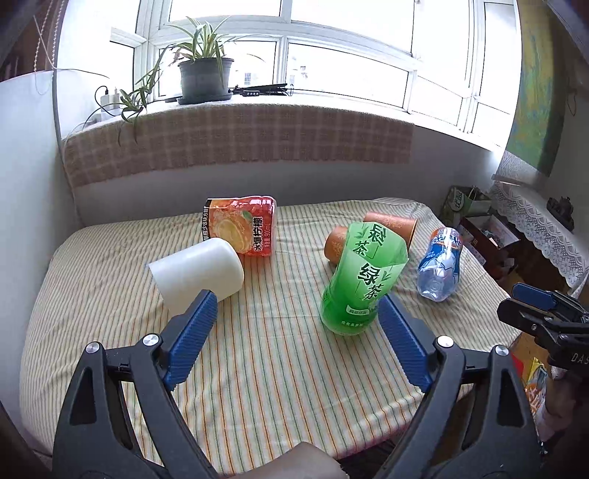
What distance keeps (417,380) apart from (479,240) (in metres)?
0.760

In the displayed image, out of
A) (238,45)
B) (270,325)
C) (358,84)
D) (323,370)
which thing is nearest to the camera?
(323,370)

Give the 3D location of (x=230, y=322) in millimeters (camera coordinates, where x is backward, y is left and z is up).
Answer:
(-239, 74, -101)

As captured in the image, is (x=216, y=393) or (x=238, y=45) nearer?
(x=216, y=393)

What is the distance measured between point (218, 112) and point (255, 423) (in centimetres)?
50.3

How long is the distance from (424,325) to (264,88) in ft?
2.892

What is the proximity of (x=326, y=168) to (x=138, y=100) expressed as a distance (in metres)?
0.463

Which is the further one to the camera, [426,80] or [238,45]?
[426,80]

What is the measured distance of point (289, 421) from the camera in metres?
0.155

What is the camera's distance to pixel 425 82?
116.2cm

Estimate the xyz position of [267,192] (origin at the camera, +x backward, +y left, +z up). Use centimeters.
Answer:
(-53.6, 6.8, 10.0)

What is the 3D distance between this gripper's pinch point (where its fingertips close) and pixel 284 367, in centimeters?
12.5

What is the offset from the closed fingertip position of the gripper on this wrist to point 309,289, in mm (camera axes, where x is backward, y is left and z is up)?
(-158, -18, -38)

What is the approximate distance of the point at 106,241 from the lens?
0.314 meters

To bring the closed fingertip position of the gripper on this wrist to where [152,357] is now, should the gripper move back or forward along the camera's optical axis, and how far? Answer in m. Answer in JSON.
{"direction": "back", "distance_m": 0.072}

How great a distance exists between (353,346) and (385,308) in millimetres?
153

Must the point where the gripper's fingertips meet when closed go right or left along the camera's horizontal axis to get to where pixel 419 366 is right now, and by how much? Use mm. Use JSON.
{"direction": "right", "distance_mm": 46}

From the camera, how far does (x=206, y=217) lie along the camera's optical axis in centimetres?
28.1

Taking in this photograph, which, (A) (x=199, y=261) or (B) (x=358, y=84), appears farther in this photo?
(B) (x=358, y=84)

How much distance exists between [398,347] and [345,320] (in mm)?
137

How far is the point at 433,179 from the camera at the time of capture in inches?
26.12

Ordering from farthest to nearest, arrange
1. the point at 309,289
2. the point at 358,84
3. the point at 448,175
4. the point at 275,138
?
the point at 358,84, the point at 448,175, the point at 275,138, the point at 309,289

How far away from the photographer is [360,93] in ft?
3.853

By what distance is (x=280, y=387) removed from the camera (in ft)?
0.602

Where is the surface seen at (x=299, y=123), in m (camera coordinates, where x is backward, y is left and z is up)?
(-0.459, -0.008, 0.243)

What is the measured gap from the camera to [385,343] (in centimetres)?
22.9

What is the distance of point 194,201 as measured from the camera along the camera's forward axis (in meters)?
0.496
